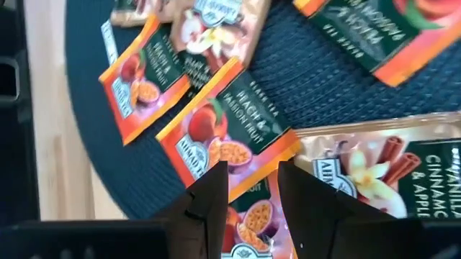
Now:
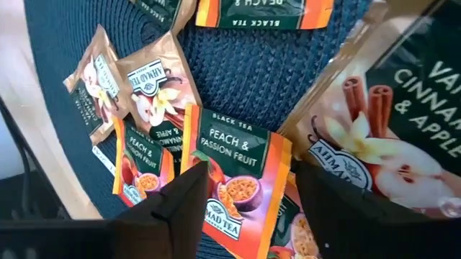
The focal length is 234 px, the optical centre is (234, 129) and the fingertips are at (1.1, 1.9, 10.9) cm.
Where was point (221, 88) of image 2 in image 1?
[272, 66]
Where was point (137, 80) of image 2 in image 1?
[204, 3]
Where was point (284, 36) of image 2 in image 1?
[353, 67]
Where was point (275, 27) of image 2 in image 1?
[354, 56]
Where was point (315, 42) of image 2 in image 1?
[372, 89]
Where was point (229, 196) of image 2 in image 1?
[219, 151]
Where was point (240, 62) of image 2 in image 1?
[304, 59]
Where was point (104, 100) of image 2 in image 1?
out of view
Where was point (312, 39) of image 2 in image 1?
[372, 86]
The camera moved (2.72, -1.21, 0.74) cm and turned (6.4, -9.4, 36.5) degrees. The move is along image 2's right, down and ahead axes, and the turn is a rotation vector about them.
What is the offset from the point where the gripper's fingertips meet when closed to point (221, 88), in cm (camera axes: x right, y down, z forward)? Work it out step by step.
Same point in image 1: (272, 66)
Lens distortion: small
Without the rotation = (272, 66) rotated by (-6.4, 9.4, -36.5) degrees = (271, 69)
Parallax in x = 271 − 221 = 50 px
Pixels from centre = 271 − 234 = 37 px
Depth = (focal length × move right − pixels from centre × move ahead) ÷ parallax = (234 × 2.72 − 37 × 0.74) ÷ 50 = (636.48 − 27.38) ÷ 50 = 609.1 ÷ 50 = 12.2 cm
Right of the camera = (x − centre x) × depth ÷ focal length = (221 − 234) × 12.2 ÷ 234 = -0.7 cm
Down from the camera = (y − centre y) × depth ÷ focal length = (88 − 129) × 12.2 ÷ 234 = -2.1 cm
Offset = (right, down, depth) − fingertips = (-0.7, -2.1, 12.2) − (1.1, 1.9, 10.9) = (-1.8, -4.0, 1.3) cm
Between the fingers? no
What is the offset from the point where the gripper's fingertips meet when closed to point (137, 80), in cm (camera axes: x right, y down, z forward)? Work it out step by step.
Same point in image 1: (204, 3)
Lens distortion: small
Without the rotation = (204, 3) rotated by (-6.4, 9.4, -36.5) degrees = (184, 64)
Parallax in x = 184 − 137 = 47 px
Pixels from centre = 184 − 234 = -50 px
Depth = (focal length × move right − pixels from centre × move ahead) ÷ parallax = (234 × 2.72 − (-50) × 0.74) ÷ 47 = (636.48 − (-37)) ÷ 47 = 673.48 ÷ 47 = 14.3 cm
Right of the camera = (x − centre x) × depth ÷ focal length = (137 − 234) × 14.3 ÷ 234 = -5.9 cm
Down from the camera = (y − centre y) × depth ÷ focal length = (80 − 129) × 14.3 ÷ 234 = -3.0 cm
Offset = (right, down, depth) − fingertips = (-5.9, -3.0, 14.3) − (1.1, 1.9, 10.9) = (-7.0, -4.9, 3.4) cm
Between the fingers? no
